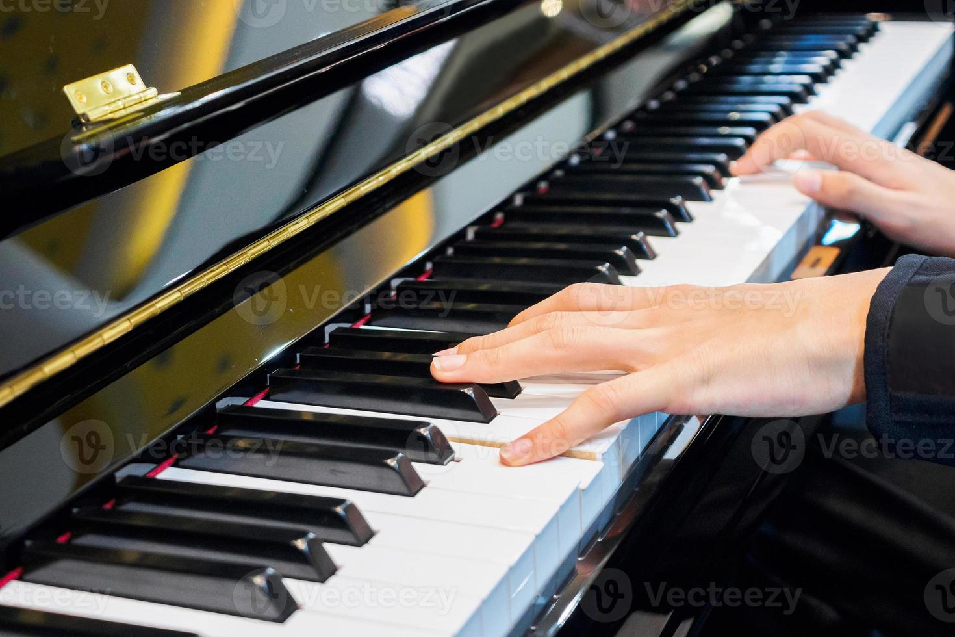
Judging from the image, the black piano key at [162, 580] is about 84 mm long.
From the viewpoint of this photo, the black piano key at [162, 580] is 457 mm away.
